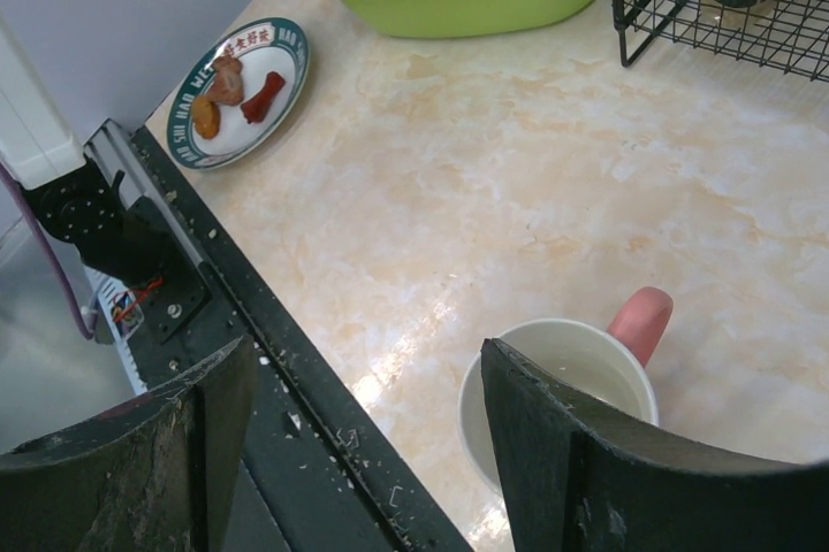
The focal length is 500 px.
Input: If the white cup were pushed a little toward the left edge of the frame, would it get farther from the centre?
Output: no
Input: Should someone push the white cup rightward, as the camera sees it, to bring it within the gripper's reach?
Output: no
